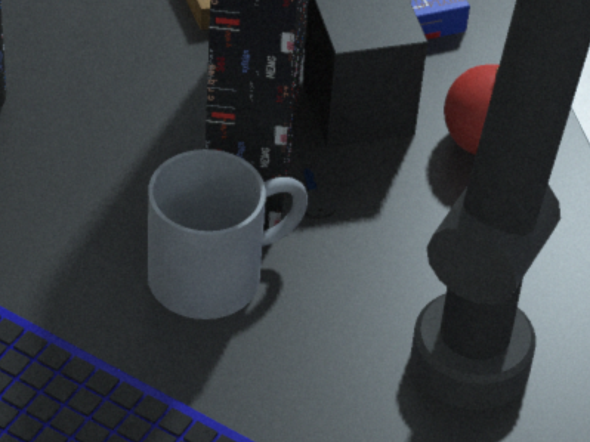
1. What's the z-distance of the spot at pixel (175, 244) from the camera?
1.41m
2. Estimate depth: the box @ (363, 61).
1.52m
3. Find the distance between the spot at pixel (521, 155) and the camera.
1.26m
4. How far away does the spot at pixel (105, 436) sit from the point where this was shot?
1.37m
